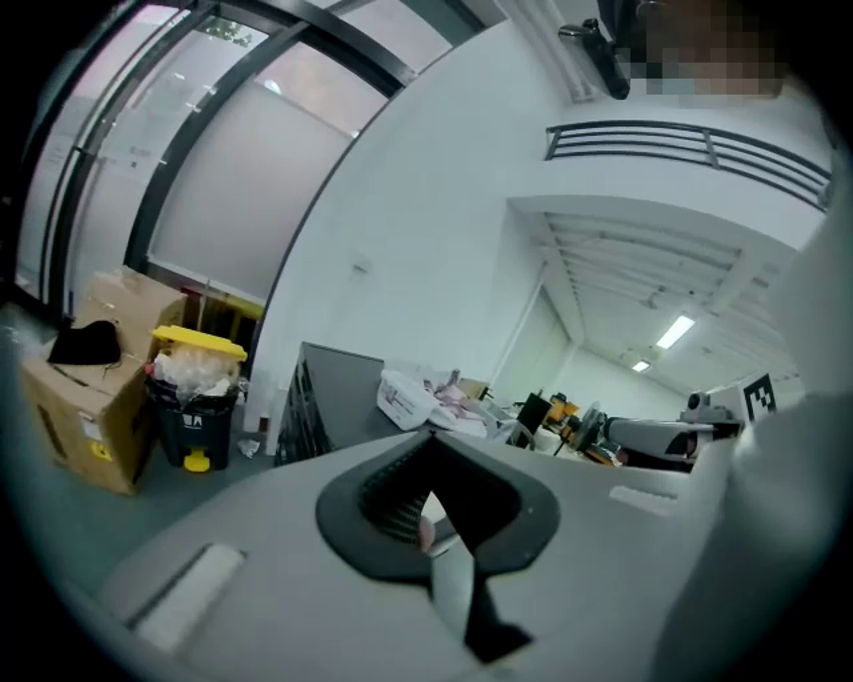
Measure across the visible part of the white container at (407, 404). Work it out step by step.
Physical size ≈ 14.9 cm
Opposite edges: (381, 380), (426, 420)
Apparent size = √((426 - 381)² + (420 - 380)²) = 60 px
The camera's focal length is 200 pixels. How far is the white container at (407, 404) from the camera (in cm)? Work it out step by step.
Depth = focal length · physical size / apparent size = 200 · 14.9 / 60 = 49.7 cm
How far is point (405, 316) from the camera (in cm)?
133.8
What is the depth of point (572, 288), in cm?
281.7
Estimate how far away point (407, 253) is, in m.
1.18
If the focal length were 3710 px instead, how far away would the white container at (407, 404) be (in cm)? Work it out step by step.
Depth = focal length · physical size / apparent size = 3710 · 14.9 / 60 = 921.3 cm
